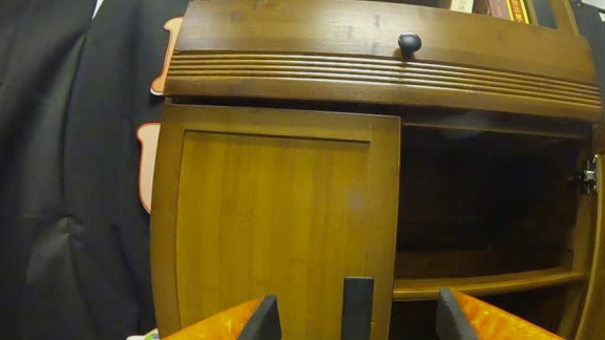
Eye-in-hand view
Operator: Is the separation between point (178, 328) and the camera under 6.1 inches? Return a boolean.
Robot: false
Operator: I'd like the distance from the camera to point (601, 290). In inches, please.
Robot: Roughly 10 inches from the viewpoint.
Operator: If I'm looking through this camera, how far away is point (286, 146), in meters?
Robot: 0.36 meters from the camera.
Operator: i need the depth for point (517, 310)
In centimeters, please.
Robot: Estimated at 46 centimeters.
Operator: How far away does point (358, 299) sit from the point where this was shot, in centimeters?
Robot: Depth: 31 centimeters.
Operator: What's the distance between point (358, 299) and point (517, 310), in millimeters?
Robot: 379 millimeters or so.
